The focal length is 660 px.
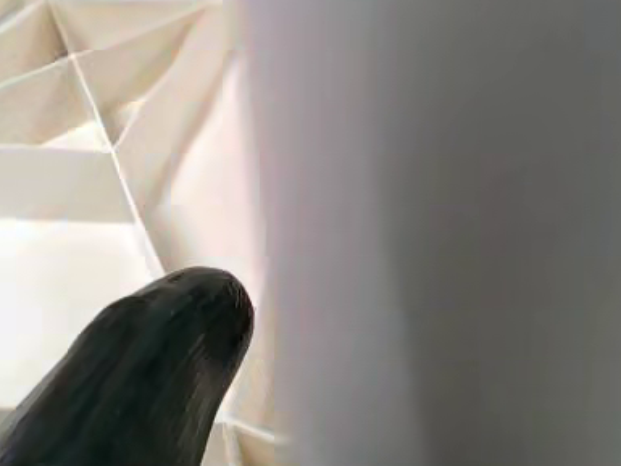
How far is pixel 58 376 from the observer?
0.239ft

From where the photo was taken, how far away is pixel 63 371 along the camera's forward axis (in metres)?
0.074

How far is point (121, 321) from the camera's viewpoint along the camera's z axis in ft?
0.259

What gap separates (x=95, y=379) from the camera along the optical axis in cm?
6.7

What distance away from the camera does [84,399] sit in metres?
0.066

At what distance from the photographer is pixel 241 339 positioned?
0.292ft

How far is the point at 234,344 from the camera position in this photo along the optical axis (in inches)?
3.32

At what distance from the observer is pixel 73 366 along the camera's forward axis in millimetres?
73

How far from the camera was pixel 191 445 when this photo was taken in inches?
3.15
